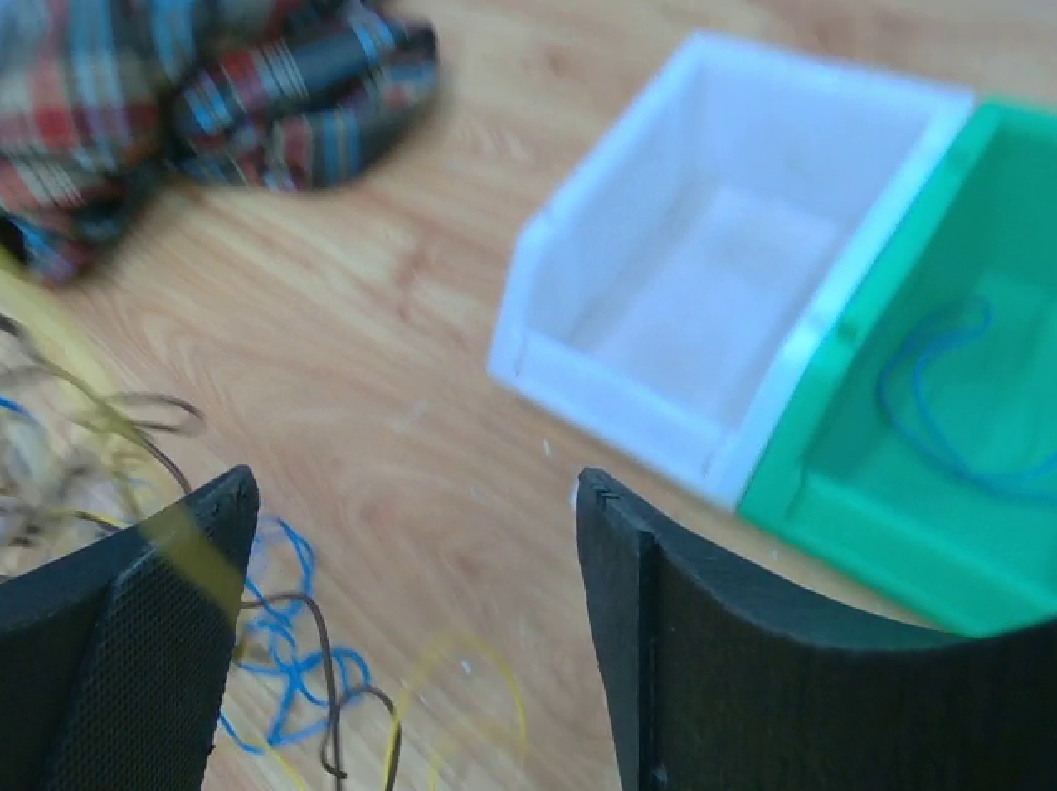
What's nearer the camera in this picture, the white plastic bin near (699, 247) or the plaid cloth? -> Going with the white plastic bin.
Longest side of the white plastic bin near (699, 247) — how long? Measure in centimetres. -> My estimate is 19.0 cm.
